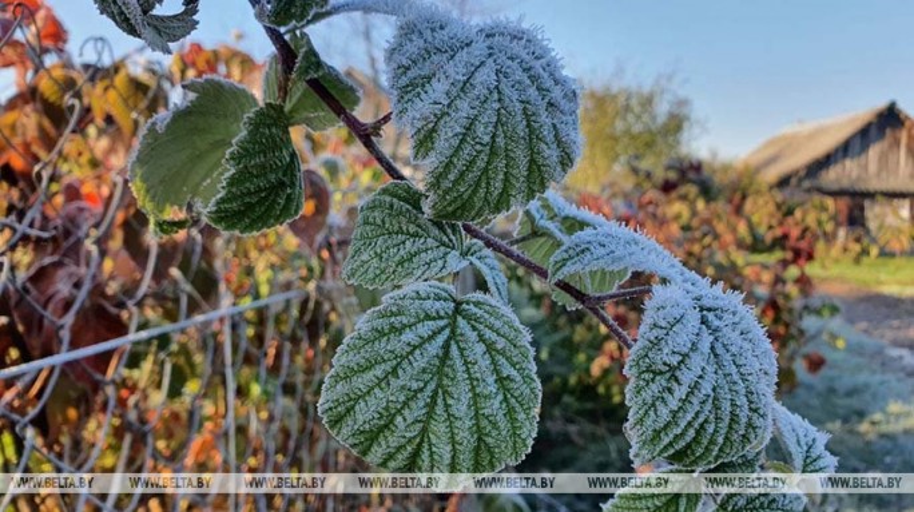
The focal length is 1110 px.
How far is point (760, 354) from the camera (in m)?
0.324
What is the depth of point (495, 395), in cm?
30.7
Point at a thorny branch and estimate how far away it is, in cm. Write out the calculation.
Position in the image: (397, 174)
Opposite edges: (250, 0), (632, 345)
Size in the image = sqrt((632 - 250)**2 + (345 - 0)**2) = 515 px
Physical size ~ 16.0 cm
Depth = focal length * physical size / size in the image = 1110 * 16.0 / 515 = 34.5 cm
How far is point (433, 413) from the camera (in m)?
0.302
